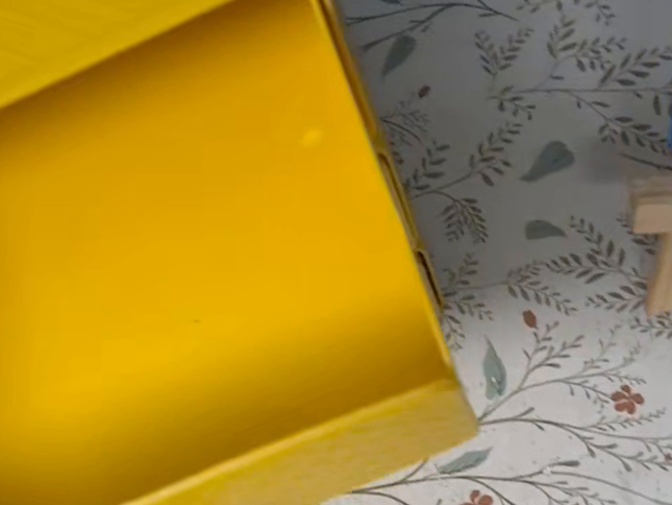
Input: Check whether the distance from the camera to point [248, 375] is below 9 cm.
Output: no
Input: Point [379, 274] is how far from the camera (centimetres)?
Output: 22.2 cm
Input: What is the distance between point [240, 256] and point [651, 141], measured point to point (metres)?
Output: 0.257 m
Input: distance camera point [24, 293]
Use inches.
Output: 10.2 in
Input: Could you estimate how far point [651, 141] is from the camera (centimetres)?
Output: 38.1 cm
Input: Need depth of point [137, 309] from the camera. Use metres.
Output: 0.243 m
